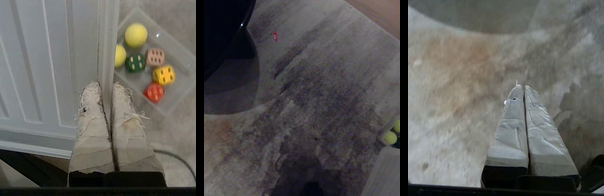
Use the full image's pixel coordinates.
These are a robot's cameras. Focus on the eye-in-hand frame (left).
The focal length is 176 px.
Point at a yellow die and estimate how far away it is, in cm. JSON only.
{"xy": [164, 75], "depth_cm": 50.1}
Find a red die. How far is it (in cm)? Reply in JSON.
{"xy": [153, 92], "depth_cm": 50.5}
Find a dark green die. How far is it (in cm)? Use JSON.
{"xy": [135, 63], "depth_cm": 50.3}
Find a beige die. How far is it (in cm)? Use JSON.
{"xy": [155, 57], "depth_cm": 50.1}
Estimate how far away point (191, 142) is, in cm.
55.3
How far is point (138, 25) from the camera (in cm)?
49.7
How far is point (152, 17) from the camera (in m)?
0.55
